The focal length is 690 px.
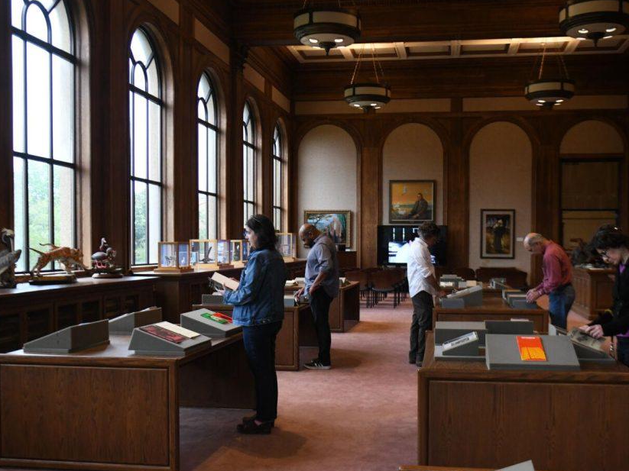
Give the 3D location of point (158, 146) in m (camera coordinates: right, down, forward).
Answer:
(-2.44, -1.40, 10.96)

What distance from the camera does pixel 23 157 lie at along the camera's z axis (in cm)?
766

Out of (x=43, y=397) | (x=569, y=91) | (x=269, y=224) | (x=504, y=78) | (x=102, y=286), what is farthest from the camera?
(x=504, y=78)

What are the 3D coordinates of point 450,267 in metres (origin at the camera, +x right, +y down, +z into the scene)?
(3.59, 0.85, 18.01)

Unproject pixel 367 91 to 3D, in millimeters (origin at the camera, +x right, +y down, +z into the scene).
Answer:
(1088, -2902, 14015)

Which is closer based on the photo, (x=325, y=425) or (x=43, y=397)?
(x=43, y=397)

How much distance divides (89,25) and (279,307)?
17.5 feet

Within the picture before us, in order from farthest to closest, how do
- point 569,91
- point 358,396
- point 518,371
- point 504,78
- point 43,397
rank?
point 504,78, point 569,91, point 358,396, point 43,397, point 518,371

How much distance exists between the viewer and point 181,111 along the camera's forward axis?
11386 millimetres

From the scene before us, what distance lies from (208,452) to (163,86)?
24.9ft

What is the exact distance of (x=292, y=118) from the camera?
1883 cm

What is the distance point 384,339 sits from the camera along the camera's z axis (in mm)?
9947

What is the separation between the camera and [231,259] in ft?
41.5

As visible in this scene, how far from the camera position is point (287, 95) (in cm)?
1837

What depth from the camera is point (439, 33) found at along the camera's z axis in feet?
42.4

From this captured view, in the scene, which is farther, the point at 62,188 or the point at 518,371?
the point at 62,188

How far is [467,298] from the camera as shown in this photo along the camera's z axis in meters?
6.69

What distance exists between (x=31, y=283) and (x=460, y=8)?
9.30 meters

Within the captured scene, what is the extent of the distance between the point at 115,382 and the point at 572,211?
15.9m

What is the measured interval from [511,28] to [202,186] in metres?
6.34

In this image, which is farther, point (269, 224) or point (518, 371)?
point (269, 224)

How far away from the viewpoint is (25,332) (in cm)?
629

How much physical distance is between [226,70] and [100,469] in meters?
10.4
